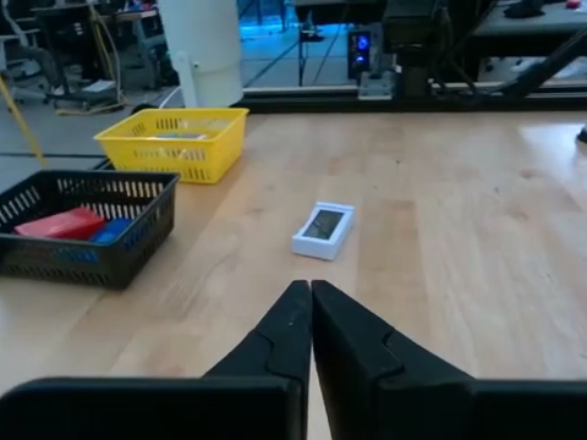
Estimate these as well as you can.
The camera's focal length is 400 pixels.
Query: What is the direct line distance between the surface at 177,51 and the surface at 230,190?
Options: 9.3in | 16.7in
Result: 9.3in
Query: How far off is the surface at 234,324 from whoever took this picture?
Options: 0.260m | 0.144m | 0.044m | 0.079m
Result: 0.260m
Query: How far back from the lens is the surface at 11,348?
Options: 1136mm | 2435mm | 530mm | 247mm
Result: 247mm
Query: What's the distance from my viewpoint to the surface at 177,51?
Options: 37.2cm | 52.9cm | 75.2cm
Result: 52.9cm
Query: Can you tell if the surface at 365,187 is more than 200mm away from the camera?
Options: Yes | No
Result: Yes
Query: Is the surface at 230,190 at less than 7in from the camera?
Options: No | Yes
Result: No
